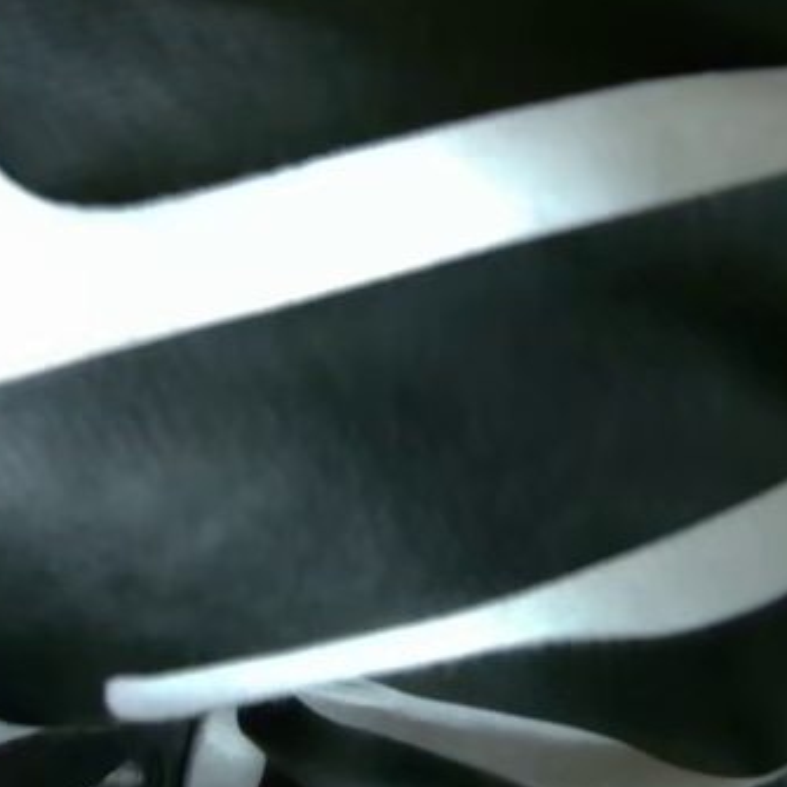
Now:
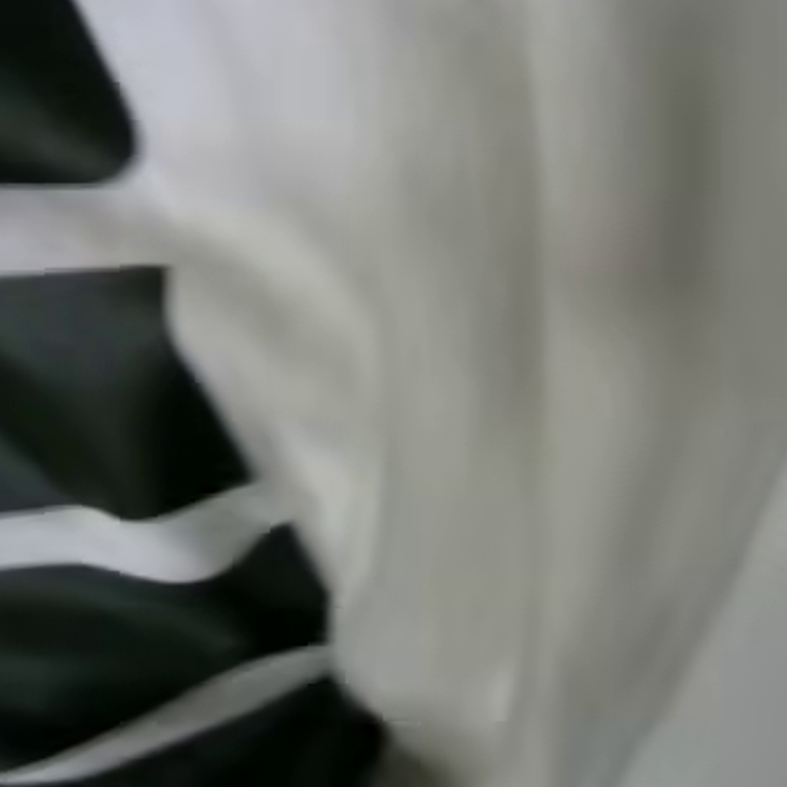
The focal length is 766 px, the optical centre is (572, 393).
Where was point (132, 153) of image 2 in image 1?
out of view
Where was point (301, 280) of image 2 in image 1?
out of view
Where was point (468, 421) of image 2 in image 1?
out of view
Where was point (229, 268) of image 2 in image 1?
out of view
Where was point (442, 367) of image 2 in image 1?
out of view
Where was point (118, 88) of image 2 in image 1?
out of view
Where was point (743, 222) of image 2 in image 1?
out of view
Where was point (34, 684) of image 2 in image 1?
out of view
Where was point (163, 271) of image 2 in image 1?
out of view
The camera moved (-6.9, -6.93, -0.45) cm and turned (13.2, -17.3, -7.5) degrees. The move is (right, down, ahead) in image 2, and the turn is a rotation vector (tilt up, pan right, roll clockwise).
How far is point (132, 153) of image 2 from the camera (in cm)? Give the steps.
Match in image 1: out of view, so can't triangulate
Estimated depth ≈ 10.6 cm
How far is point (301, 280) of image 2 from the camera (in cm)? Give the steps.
Match in image 1: out of view, so can't triangulate
Estimated depth ≈ 10.4 cm
